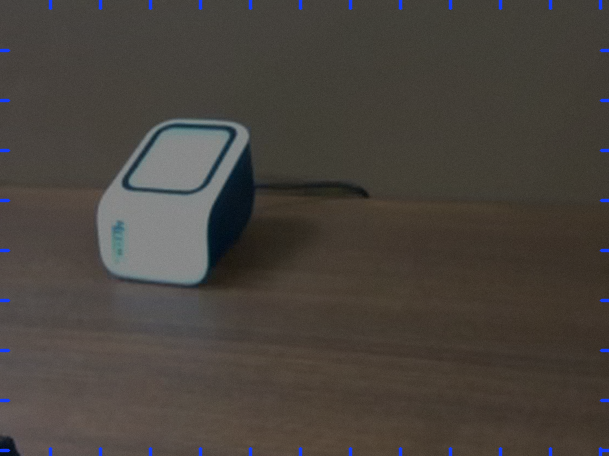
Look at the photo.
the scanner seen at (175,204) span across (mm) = 114
